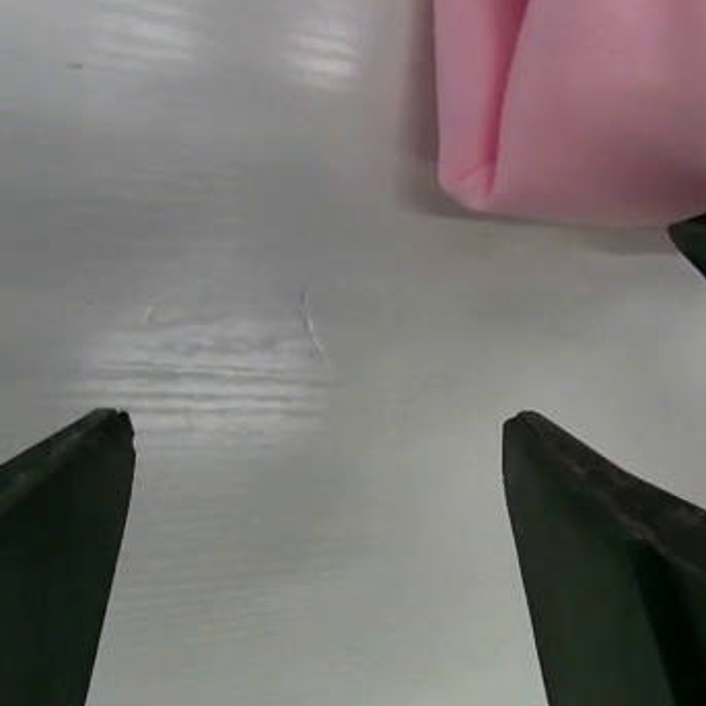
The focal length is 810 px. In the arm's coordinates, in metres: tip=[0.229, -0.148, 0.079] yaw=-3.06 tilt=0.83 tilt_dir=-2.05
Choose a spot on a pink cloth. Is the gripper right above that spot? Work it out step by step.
Pink cloth: at (678, 11)
Where the gripper would land: (192, 351)
Error right in the picture ≈ 0.103 m
Error up in the picture ≈ 0.083 m
Picture right, in the arm's axes = (cos(yaw), sin(yaw)) = (cos(-3.06), sin(-3.06)) = (-0.997, -0.082)
Picture up, in the arm's axes = (-sin(yaw), cos(yaw)) = (0.082, -0.997)
Move = error right × picture right + error up × picture up = 0.103 × (-0.997, -0.082) + 0.083 × (0.082, -0.997) = (-0.096, -0.091) m
Goal = tip + move = (0.229, -0.148) + (-0.096, -0.091) = (0.133, -0.239) m
Distance to move = √((-0.096)² + (-0.091)²) = 0.132 m
Lined up (within 0.02 m)? 0.132 ≥ 0.02, so no
